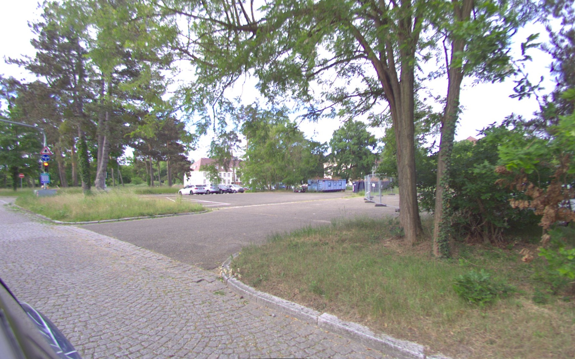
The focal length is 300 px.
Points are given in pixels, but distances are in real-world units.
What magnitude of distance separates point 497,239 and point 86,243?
32.5 feet

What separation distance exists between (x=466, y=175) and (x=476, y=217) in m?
1.10

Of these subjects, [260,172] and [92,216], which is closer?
[92,216]

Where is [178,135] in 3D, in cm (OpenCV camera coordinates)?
(-164, -66, 471)

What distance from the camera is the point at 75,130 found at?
3097 centimetres

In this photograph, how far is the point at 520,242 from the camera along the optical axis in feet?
20.1

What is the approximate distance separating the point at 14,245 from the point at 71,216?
21.5ft

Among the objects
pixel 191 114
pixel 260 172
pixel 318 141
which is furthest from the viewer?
pixel 260 172

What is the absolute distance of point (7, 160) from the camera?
4700 cm

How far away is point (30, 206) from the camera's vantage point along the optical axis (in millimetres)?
19216

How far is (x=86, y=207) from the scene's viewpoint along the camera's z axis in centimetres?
1598

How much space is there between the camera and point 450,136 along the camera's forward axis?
501cm

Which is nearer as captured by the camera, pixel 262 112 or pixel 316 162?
pixel 262 112

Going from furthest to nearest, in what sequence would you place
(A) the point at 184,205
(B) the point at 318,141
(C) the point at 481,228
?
(A) the point at 184,205 → (B) the point at 318,141 → (C) the point at 481,228

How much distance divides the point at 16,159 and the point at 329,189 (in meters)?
48.3

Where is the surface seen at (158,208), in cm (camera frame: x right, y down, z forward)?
(-652, 154, 1567)

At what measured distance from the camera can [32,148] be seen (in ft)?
163

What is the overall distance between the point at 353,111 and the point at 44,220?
15.0 meters

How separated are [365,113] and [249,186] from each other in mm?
34494

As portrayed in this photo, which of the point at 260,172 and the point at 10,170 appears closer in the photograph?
the point at 260,172

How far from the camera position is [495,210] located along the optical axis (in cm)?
604

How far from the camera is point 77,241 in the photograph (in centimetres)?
828

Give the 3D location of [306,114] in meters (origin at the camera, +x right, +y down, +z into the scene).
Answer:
(0.51, -1.39, 6.66)
